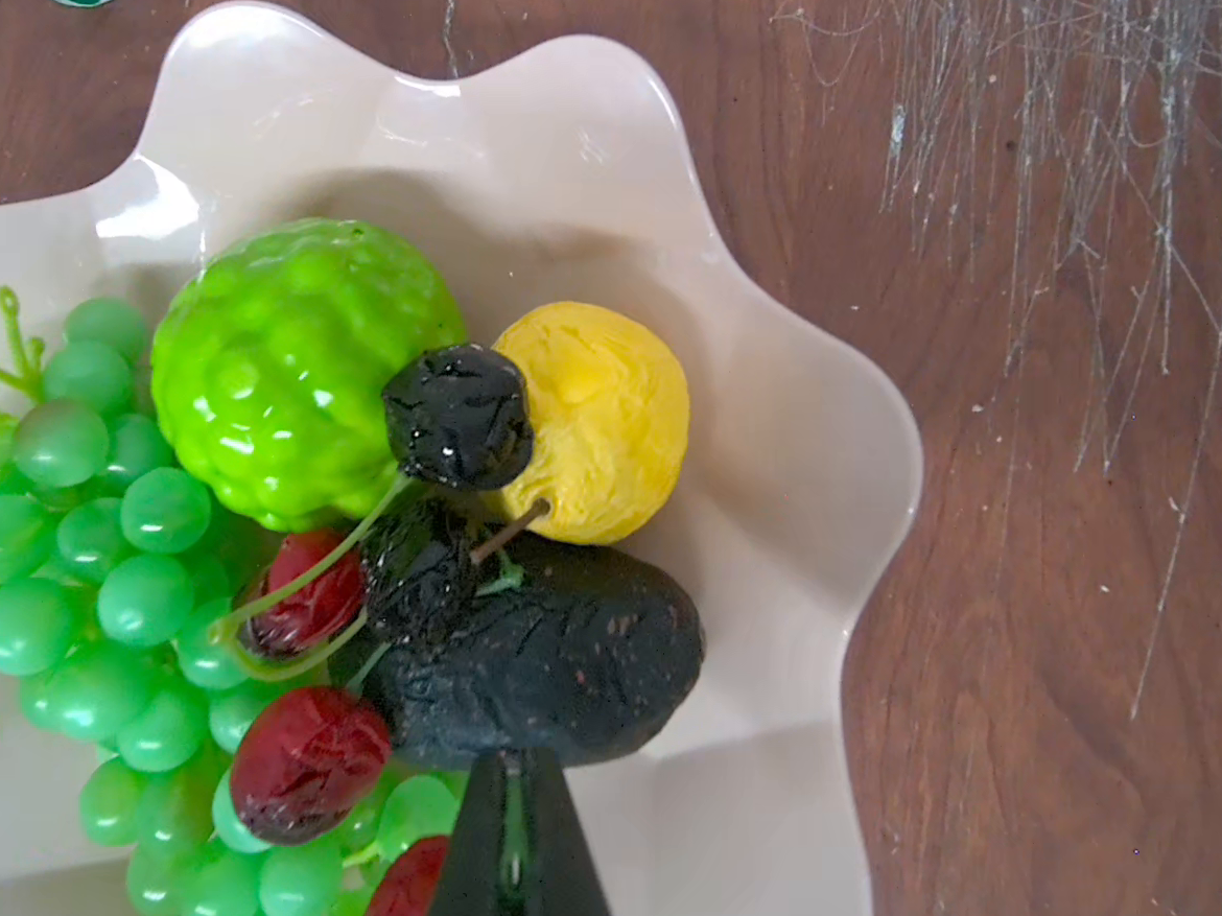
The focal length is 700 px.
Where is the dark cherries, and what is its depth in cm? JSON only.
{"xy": [457, 417], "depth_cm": 13.1}
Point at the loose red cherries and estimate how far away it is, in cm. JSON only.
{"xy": [306, 761], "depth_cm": 13.3}
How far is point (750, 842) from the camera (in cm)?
15.0
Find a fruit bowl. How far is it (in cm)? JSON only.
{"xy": [311, 103], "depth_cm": 18.1}
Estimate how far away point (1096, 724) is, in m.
0.190
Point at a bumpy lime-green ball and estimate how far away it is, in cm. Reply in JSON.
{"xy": [290, 365], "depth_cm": 14.3}
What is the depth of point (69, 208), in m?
0.185
